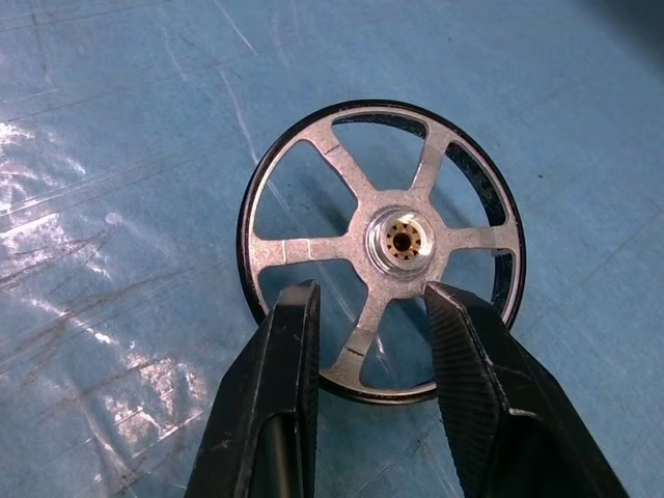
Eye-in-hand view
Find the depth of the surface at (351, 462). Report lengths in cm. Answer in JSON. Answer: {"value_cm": 11.1}
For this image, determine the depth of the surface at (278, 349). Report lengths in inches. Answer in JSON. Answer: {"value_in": 2.8}
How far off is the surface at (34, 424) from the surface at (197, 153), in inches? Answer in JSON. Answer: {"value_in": 3.6}
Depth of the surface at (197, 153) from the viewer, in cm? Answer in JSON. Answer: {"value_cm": 14.3}
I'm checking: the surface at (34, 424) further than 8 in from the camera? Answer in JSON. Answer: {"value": false}
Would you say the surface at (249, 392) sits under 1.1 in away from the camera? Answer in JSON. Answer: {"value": false}
